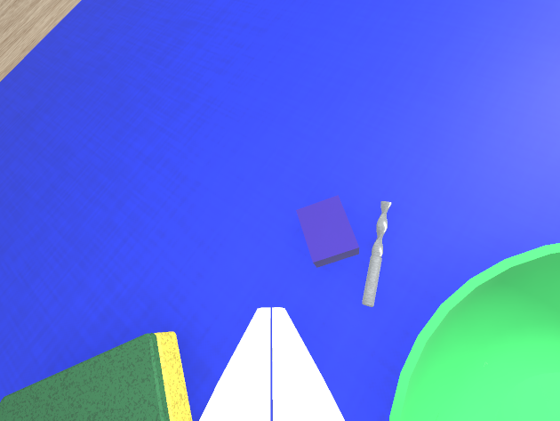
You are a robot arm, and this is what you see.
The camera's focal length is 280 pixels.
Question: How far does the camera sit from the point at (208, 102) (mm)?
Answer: 230 mm

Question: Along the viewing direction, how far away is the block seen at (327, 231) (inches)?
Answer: 5.9 in

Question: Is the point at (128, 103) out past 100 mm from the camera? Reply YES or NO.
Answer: YES

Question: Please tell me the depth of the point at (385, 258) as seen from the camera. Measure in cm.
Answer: 15.3 cm

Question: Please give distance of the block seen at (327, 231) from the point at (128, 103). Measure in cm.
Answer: 22.5 cm

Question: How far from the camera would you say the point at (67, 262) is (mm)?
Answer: 208 mm

